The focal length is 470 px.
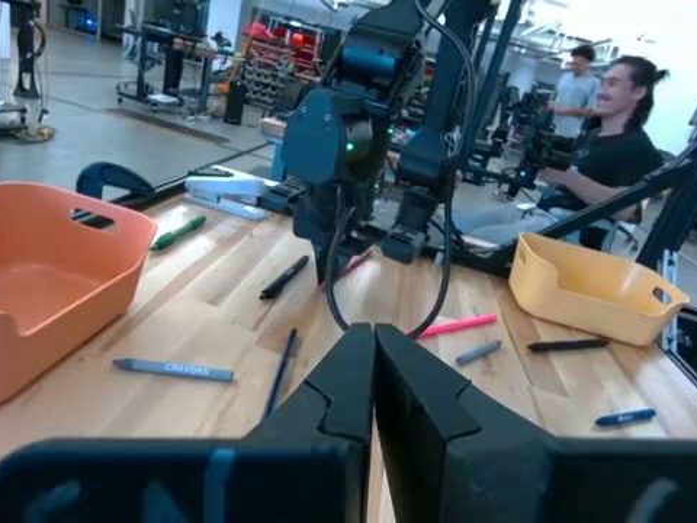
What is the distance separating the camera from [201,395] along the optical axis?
33.6cm

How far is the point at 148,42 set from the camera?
4653 mm

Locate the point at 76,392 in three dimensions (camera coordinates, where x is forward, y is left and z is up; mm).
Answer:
(308, 183, -88)

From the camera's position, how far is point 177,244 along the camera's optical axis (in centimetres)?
56.3

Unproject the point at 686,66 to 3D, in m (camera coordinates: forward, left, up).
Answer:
(3.638, -2.582, 1.495)

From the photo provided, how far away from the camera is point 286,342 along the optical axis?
42.9 centimetres

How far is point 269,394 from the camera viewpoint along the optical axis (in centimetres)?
35.7

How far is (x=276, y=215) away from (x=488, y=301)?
1.147 ft

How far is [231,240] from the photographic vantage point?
0.614m

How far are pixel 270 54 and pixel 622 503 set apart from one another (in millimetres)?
4938

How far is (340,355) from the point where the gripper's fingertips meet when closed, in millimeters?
26

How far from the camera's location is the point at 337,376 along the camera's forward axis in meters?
0.076

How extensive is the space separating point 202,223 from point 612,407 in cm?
53.1

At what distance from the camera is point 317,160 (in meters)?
0.420

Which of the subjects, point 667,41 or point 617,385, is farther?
point 667,41

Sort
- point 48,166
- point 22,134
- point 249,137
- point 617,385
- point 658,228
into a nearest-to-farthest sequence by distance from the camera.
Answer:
point 617,385 < point 658,228 < point 48,166 < point 22,134 < point 249,137

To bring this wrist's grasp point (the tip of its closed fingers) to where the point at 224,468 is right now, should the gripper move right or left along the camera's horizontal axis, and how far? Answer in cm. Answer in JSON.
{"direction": "left", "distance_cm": 1.6}

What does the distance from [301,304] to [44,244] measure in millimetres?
250

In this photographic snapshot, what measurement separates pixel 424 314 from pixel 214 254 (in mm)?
261

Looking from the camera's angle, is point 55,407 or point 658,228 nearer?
point 55,407

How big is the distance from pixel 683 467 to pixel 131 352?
38.3 centimetres

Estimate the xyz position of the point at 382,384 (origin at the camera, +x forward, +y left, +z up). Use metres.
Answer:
(0.088, -0.006, -0.023)

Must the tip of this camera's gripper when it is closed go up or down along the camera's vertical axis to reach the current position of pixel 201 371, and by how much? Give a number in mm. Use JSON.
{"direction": "down", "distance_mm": 64}

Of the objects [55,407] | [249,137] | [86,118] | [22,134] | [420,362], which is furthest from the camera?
[249,137]

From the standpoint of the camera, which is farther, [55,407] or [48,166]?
[48,166]

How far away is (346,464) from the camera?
0.034 metres

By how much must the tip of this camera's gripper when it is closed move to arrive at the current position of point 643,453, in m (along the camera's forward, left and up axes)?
(-0.074, -0.015, 0.006)
